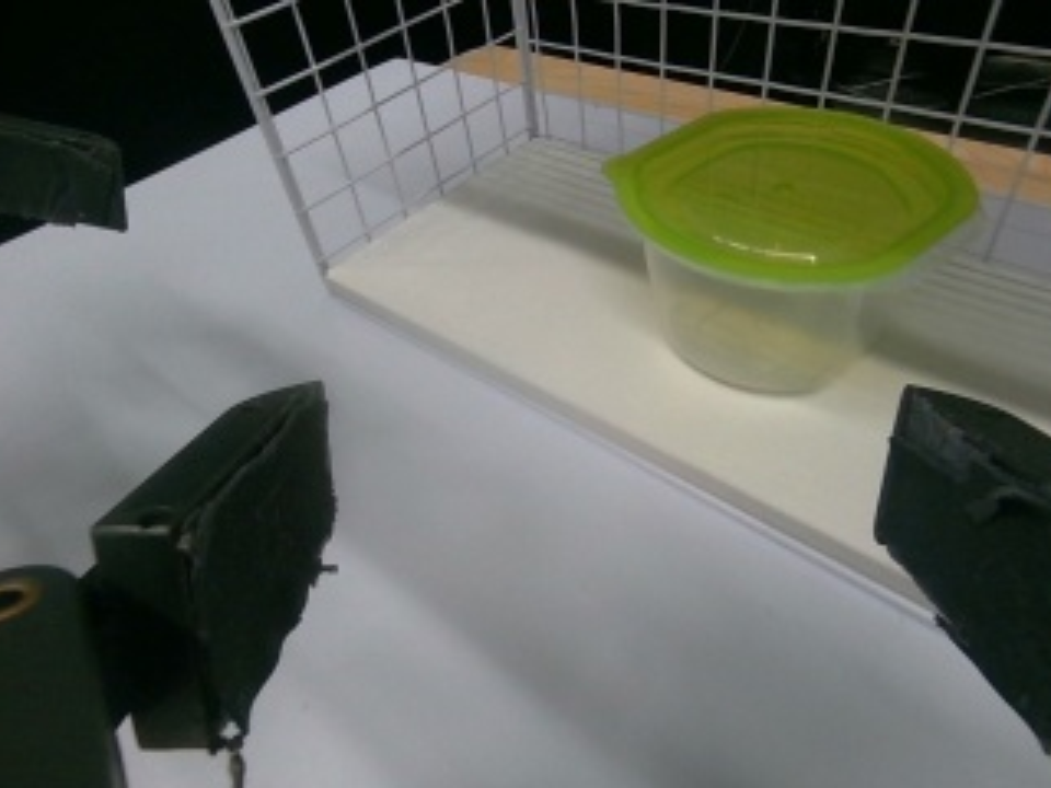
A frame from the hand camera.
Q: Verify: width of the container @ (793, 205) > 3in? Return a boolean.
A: true
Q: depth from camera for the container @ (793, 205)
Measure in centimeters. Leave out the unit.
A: 22.3
